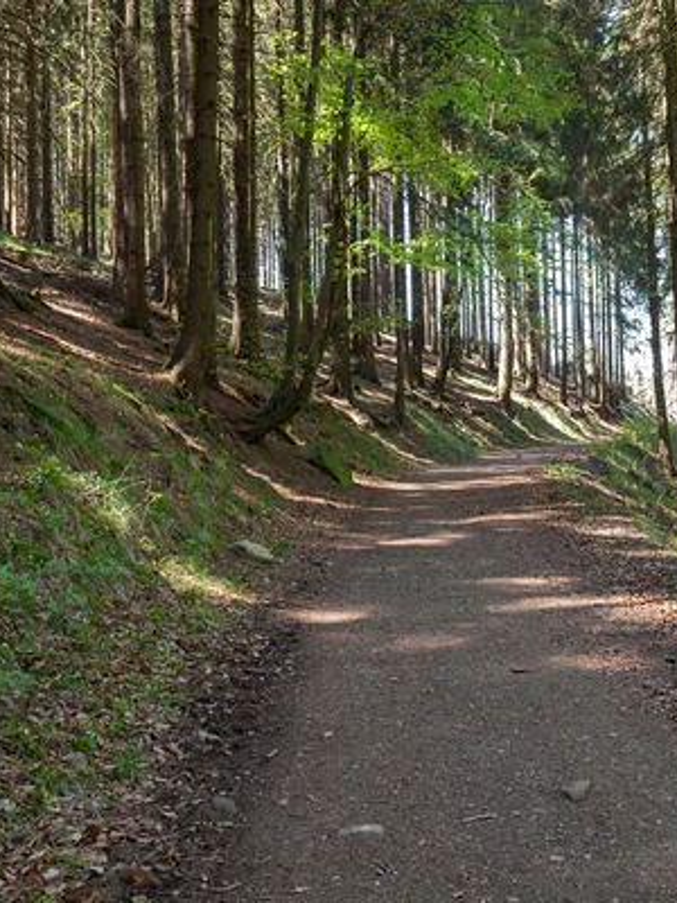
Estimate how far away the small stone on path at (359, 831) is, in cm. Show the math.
Edges: (338, 830), (385, 830)
Actual size ≈ 24.9 cm
Size in the image = 385 - 338 = 47 px
Focal length ≈ 880 px
Depth = focal length * actual size / size in the image = 880 * 24.9 / 47 = 466.2 cm
